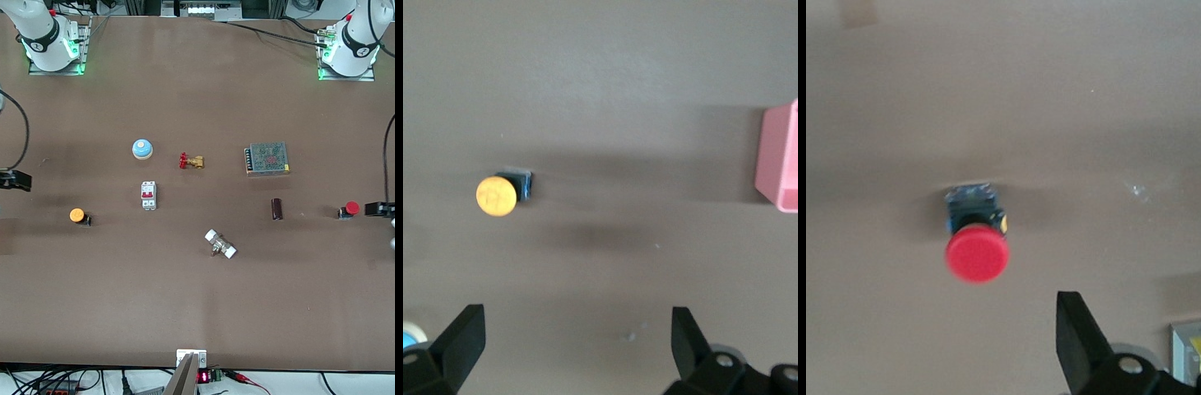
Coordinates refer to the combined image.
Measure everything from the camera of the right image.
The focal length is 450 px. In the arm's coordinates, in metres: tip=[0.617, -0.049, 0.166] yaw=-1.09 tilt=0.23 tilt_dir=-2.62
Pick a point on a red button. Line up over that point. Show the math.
Red button: pixel (978, 251)
Spot straight below the gripper: (937, 145)
Error right in the picture ≈ 0.025 m
Error up in the picture ≈ -0.042 m
Picture right, in the arm's axes = (cos(yaw), sin(yaw)) = (cos(-1.09), sin(-1.09)) = (0.462, -0.887)
Picture up, in the arm's axes = (-sin(yaw), cos(yaw)) = (0.887, 0.462)
Move = error right * picture right + error up * picture up = 0.025 * (0.462, -0.887) + (-0.042) * (0.887, 0.462) = (-0.026, -0.042) m
Goal = tip + move = (0.617, -0.049) + (-0.026, -0.042) = (0.591, -0.091) m
Distance to move = sqrt((-0.026)^2 + (-0.042)^2) = 0.049 m
Lined up before moving (within 0.02 m)? 0.049 >= 0.02, so no
